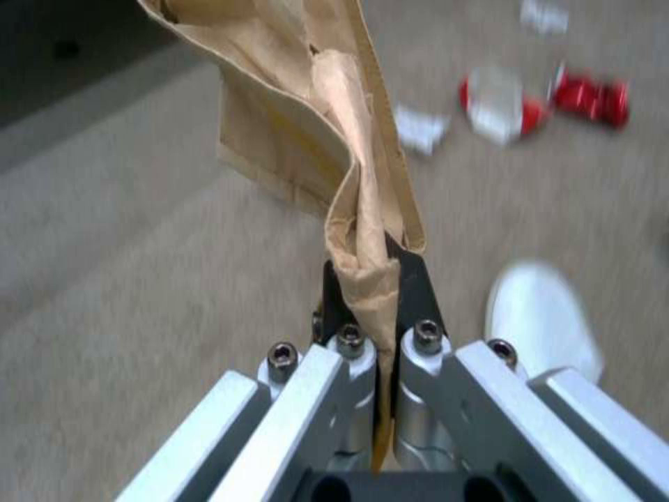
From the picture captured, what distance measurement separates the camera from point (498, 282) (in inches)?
17.85

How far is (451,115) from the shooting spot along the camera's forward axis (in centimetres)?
67.5

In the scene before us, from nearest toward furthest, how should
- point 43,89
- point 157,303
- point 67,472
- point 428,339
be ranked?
point 428,339, point 67,472, point 157,303, point 43,89

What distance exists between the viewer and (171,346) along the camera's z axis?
43.7 cm

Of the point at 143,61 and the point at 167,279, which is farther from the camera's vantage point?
the point at 143,61

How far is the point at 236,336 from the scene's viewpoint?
1.437 feet

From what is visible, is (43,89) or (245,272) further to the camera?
(43,89)

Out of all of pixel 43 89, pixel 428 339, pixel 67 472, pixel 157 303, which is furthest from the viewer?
pixel 43 89

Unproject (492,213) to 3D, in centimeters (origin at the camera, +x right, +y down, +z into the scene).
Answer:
(24.4, -4.3, 52.6)

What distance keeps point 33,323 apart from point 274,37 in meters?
0.537

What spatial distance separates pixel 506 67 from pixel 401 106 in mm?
271

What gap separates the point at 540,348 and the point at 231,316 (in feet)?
1.236

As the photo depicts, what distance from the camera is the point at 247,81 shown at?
0.425 feet

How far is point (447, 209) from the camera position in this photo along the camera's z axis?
53.6 centimetres

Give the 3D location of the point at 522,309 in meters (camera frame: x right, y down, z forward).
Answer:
(0.221, 0.052, 0.400)

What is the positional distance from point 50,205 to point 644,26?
1329 millimetres

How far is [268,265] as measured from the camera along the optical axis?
498mm

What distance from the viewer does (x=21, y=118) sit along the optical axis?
76.4cm

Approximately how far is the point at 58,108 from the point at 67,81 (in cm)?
10.0

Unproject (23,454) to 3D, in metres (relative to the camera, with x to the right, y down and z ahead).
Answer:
(-0.348, 0.170, 0.374)

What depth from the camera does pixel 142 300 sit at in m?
0.479

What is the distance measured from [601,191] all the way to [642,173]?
85mm
